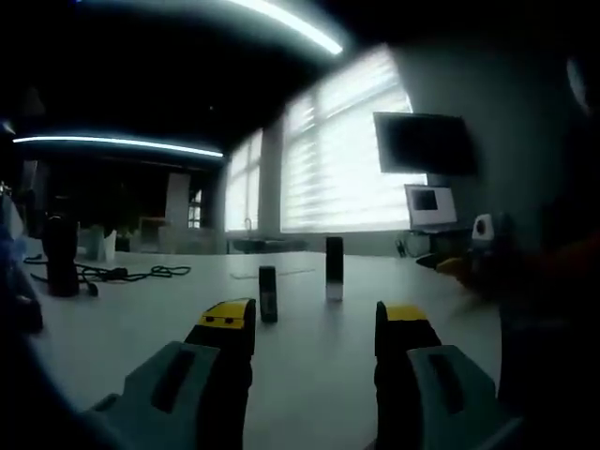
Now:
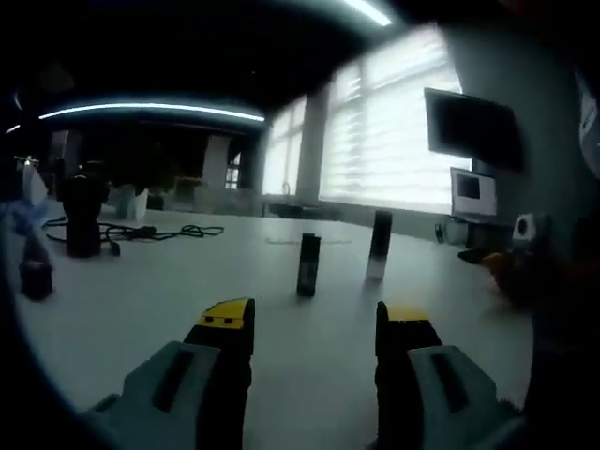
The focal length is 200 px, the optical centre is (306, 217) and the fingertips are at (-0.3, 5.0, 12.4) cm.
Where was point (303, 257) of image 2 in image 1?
[262, 288]
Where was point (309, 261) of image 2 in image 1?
[269, 292]
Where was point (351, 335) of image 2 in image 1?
[321, 354]
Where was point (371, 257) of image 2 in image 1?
[328, 280]
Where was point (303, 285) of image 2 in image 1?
[266, 314]
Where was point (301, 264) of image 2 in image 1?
[261, 295]
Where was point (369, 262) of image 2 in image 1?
[327, 286]
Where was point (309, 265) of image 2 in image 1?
[269, 295]
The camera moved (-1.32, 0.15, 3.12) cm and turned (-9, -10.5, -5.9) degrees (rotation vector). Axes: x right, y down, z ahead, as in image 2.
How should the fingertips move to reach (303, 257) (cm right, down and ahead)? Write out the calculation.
In image 1: (262, 288)
Lens distortion: small
With the camera's turn undone = (262, 288) rotated by (9, 10.5, 5.9) degrees = (295, 250)
Shift in x = 295 - 303 = -8 px, too small to triangulate
Depth by eye: about 24.4 cm
Right of the camera = (x - centre x) * depth / focal length = (303 - 306) * 24.4 / 200 = -0.4 cm
Down from the camera = (y - centre y) * depth / focal length = (257 - 217) * 24.4 / 200 = 4.9 cm
From the fingertips = (right, down, depth) - fingertips = (-0.4, 4.9, 24.4) - (-0.3, 5.0, 12.4) = (-0.1, -0.1, 12.0) cm
Would the fingertips close on that exact spot? no
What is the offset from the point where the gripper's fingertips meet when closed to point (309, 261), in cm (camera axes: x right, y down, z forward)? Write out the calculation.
In image 1: (269, 292)
Lens distortion: small
With the camera's turn undone = (269, 292) rotated by (9, 10.5, 5.9) degrees = (301, 255)
Shift in x = 301 - 309 = -8 px, too small to triangulate
Depth by eye: about 24.1 cm
Right of the camera: about 0.4 cm
Down from the camera: about 5.5 cm
From the fingertips = (right, down, depth) - fingertips = (0.4, 5.5, 24.1) - (-0.3, 5.0, 12.4) = (0.7, 0.5, 11.7) cm
Would the fingertips close on that exact spot? no
